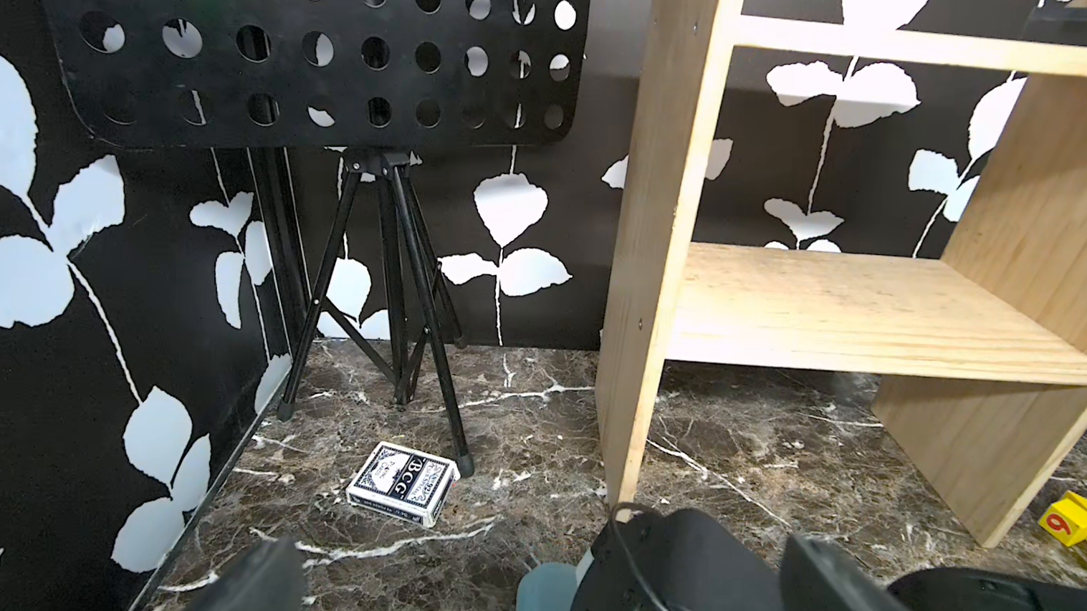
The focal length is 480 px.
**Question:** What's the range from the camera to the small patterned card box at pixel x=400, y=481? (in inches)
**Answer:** Approx. 19.3 in.

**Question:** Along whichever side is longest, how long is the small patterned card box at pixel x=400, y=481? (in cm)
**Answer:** Approx. 9.4 cm.

